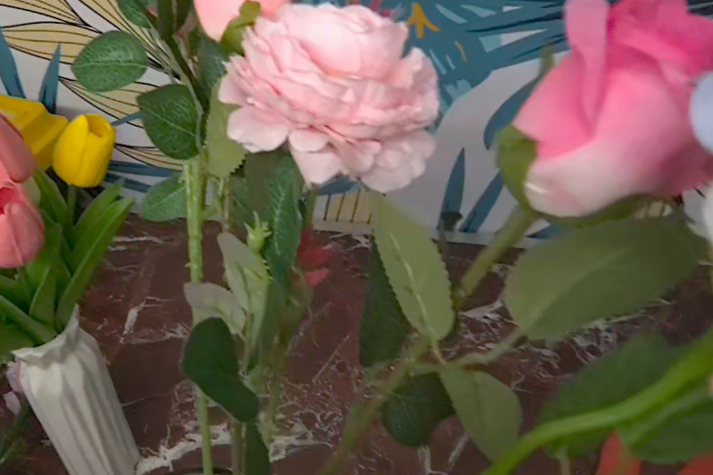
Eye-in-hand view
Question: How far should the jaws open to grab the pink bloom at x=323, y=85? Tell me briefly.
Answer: About 7.7cm, judging by the image.

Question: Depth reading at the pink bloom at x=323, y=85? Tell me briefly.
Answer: It's about 19.1cm away.

